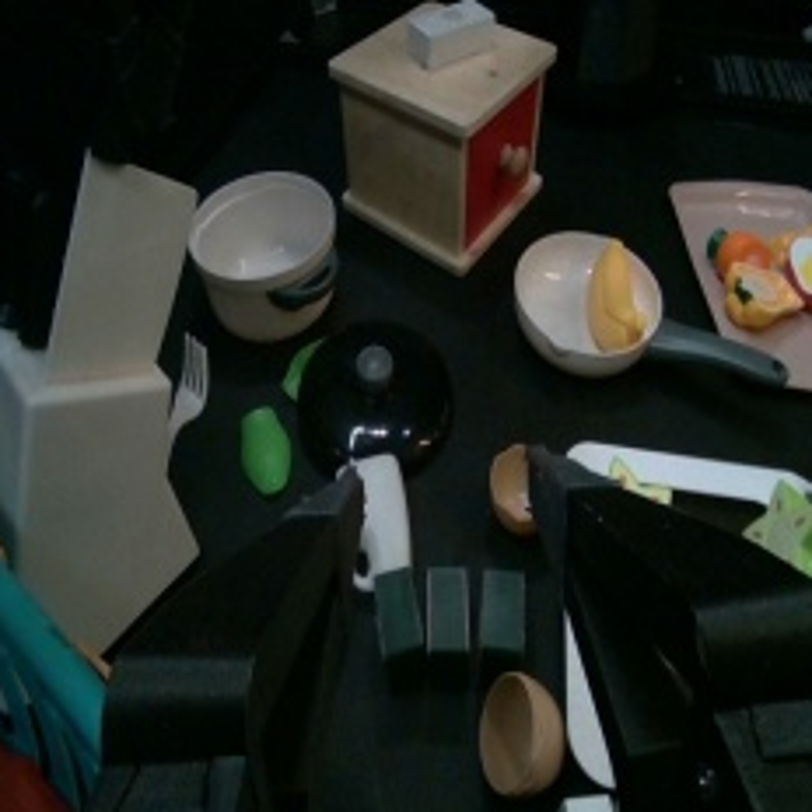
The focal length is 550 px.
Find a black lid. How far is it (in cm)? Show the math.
Position in the image: (379, 393)
Endpoints: (297, 402), (451, 389)
Size in the image = sqrt((451 - 297)**2 + (402 - 389)**2) = 155 px
Actual size ~ 10.4 cm
Distance from the camera = focal length * actual size / size in the image = 550 * 10.4 / 155 = 36.9 cm
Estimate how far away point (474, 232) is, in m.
0.47
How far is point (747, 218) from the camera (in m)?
0.53
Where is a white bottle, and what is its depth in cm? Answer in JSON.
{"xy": [383, 505], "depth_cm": 31.5}
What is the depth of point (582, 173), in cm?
56.1
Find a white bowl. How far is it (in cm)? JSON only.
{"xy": [267, 243], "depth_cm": 46.5}
